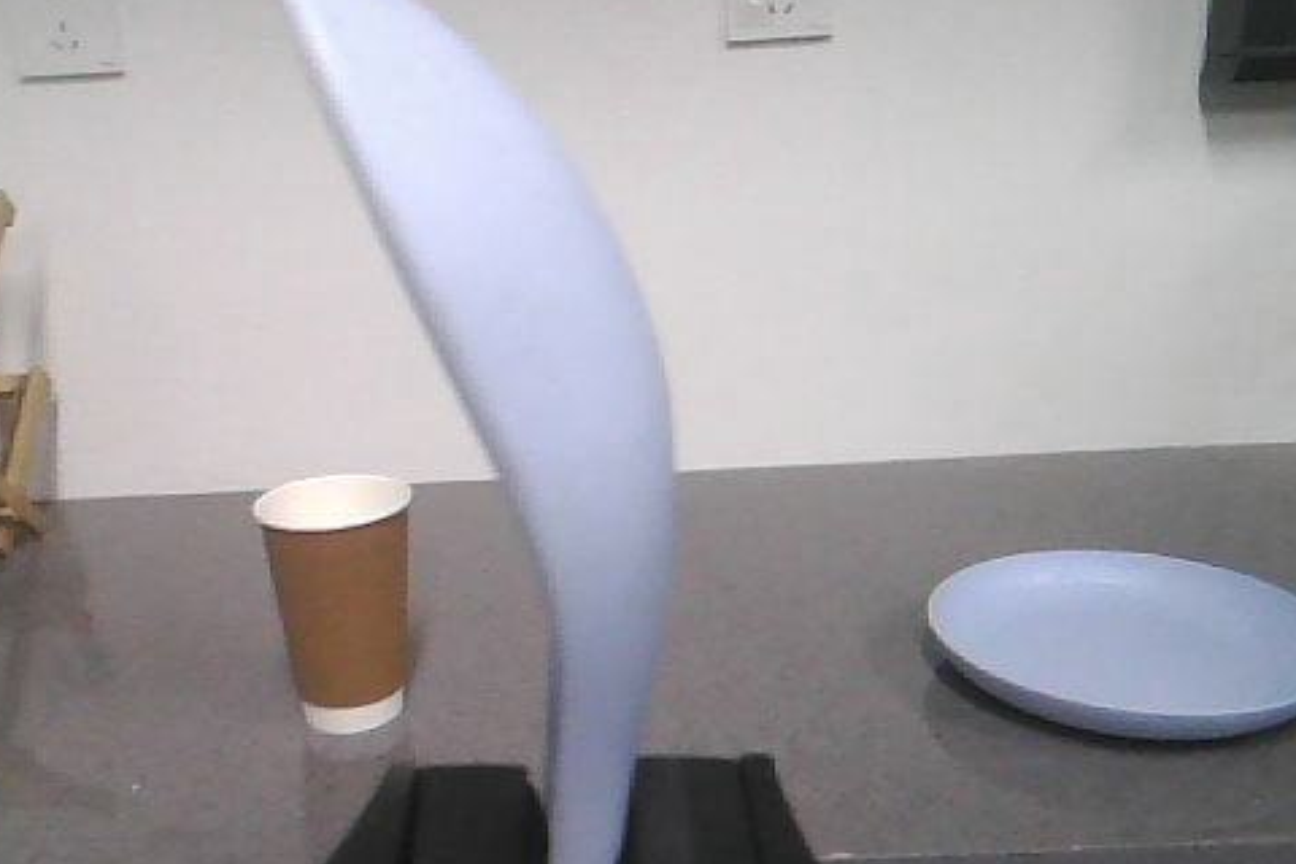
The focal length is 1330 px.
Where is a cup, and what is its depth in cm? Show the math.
Position in the image: (333, 530)
Edge pixels: (333, 476), (333, 733)
Apparent size = 733 - 476 = 257 px
Actual size: about 14.9 cm
Depth = focal length * actual size / apparent size = 1330 * 14.9 / 257 = 77.1 cm
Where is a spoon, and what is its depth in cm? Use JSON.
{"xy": [503, 247], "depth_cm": 10.1}
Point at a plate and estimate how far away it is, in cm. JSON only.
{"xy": [1113, 641], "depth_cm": 80.7}
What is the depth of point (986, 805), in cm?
66.5
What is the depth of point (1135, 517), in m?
1.033
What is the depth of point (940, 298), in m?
1.148
